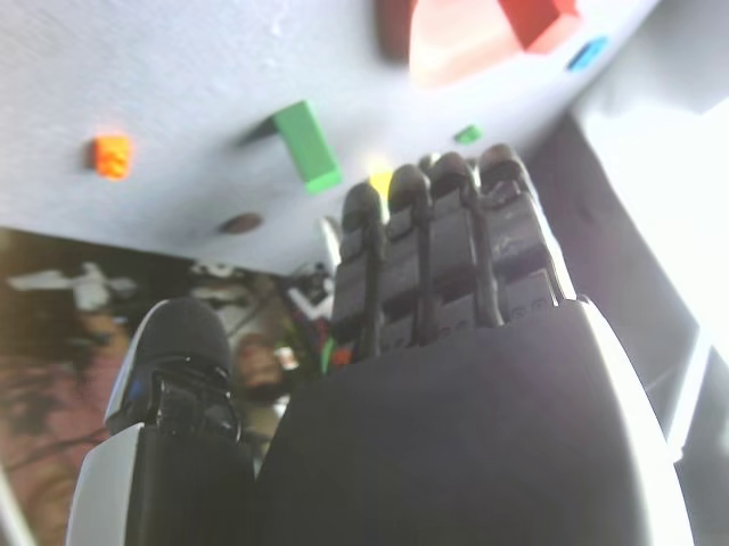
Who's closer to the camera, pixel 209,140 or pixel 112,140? Pixel 112,140.
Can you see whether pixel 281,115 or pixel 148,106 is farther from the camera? Pixel 281,115.
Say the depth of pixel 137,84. 0.205 m.
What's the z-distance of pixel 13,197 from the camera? 0.238 m.
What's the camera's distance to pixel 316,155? 0.287 m.
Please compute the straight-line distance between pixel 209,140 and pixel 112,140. 0.065 m.
